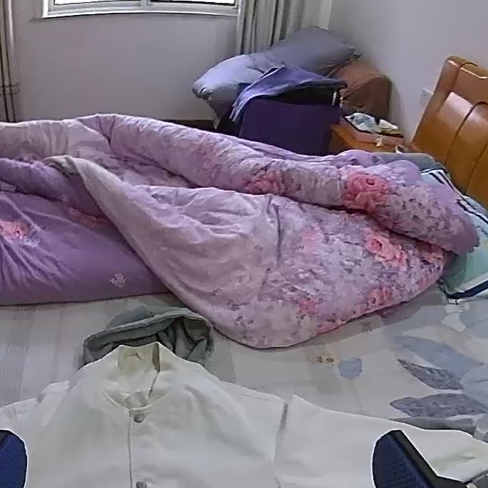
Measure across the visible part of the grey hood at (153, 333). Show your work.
True size ≈ 26.2 cm
Endpoints: (91, 334), (214, 333)
Size in pixels = √((214 − 91)² + (334 − 333)²) = 123 px
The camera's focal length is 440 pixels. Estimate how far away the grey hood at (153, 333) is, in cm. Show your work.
Distance = focal length × true size ÷ size in pixels = 440 × 26.2 ÷ 123 = 93.7 cm
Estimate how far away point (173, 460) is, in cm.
68.7
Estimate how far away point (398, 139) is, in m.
2.00
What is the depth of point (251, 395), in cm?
80.8
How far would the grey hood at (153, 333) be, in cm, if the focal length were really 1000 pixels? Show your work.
Distance = focal length × true size ÷ size in pixels = 1000 × 26.2 ÷ 123 = 213.0 cm
